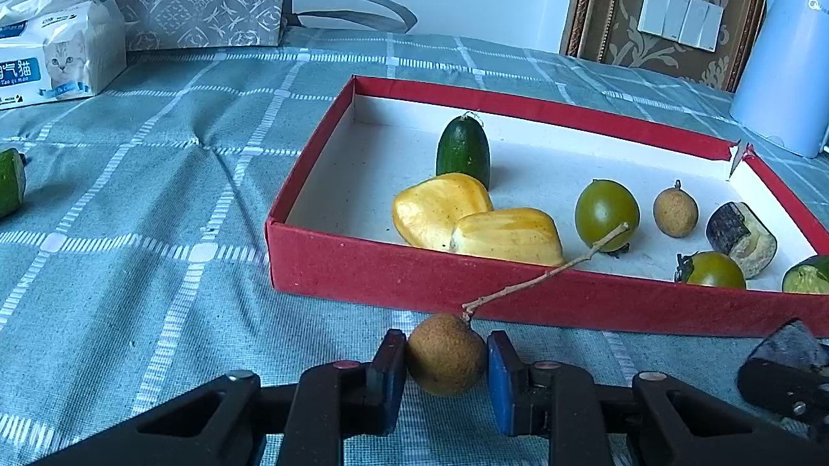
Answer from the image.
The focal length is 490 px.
If this camera image were flipped horizontally twice, which side of the brown longan would the blue kettle be on: right or left?
(a) left
(b) right
=> (b) right
Using a heat-style depth colormap where near is light and far is dark, would the tissue pack or the brown longan be the darker patch? Select the brown longan or the tissue pack.
(a) the tissue pack
(b) the brown longan
=> (a) the tissue pack
On which side should I place a label so it stays clear of the tissue pack, right or left?
(a) right
(b) left
=> (a) right
If the brown longan were mistakenly moved to exactly where the blue kettle is, would it shift to the right or left?
(a) right
(b) left
=> (a) right
Reading the image from its top edge downward, does the brown longan come after the tissue pack?
(a) no
(b) yes
=> (b) yes
Turning the picture 90 degrees clockwise into portrait, which half would hold the tissue pack, the bottom or top?
(a) bottom
(b) top
=> (b) top
